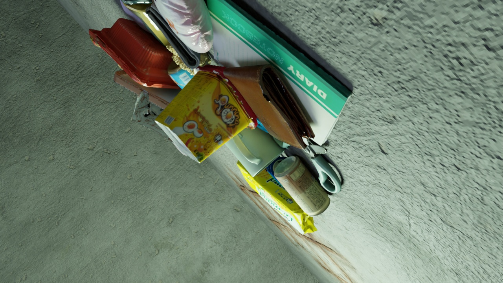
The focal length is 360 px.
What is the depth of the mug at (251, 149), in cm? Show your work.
Edges: (240, 131), (268, 165)
Physical size across the view ~ 8.3 cm
Apparent size = sqrt((268 - 240)**2 + (165 - 131)**2) = 44 px
Distance from the camera = focal length * physical size / apparent size = 360 * 8.3 / 44 = 67.9 cm
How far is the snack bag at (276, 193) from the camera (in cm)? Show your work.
Edges: (238, 161), (305, 233)
Physical size across the view ~ 25.5 cm
Apparent size = sqrt((305 - 238)**2 + (233 - 161)**2) = 98 px
Distance from the camera = focal length * physical size / apparent size = 360 * 25.5 / 98 = 93.7 cm
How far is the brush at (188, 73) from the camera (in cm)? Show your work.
Edges: (166, 46), (267, 131)
Physical size across the view ~ 24.0 cm
Apparent size = sqrt((267 - 166)**2 + (131 - 46)**2) = 132 px
Distance from the camera = focal length * physical size / apparent size = 360 * 24.0 / 132 = 65.5 cm
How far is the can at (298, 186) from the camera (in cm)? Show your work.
Edges: (281, 160), (322, 212)
Physical size across the view ~ 12.8 cm
Apparent size = sqrt((322 - 281)**2 + (212 - 160)**2) = 66 px
Distance from the camera = focal length * physical size / apparent size = 360 * 12.8 / 66 = 69.8 cm
